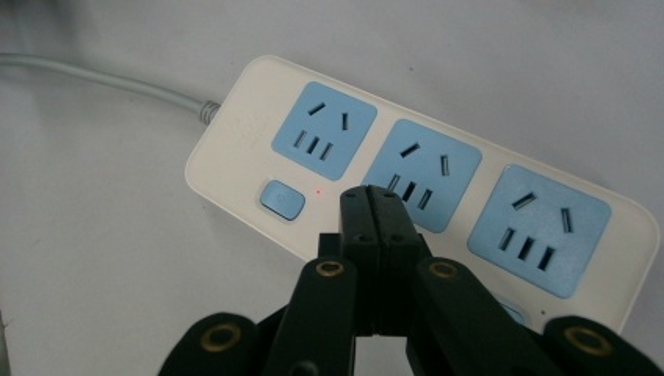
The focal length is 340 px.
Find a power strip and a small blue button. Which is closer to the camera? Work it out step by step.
Power strip: pixel (555, 238), depth ≈ 10.8 cm
Small blue button: pixel (282, 199), depth ≈ 13.4 cm
Compare the depths: 10.8 < 13.4
Closer to the camera: power strip
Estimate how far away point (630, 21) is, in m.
0.148
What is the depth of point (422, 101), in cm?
16.1
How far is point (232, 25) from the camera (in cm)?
20.3
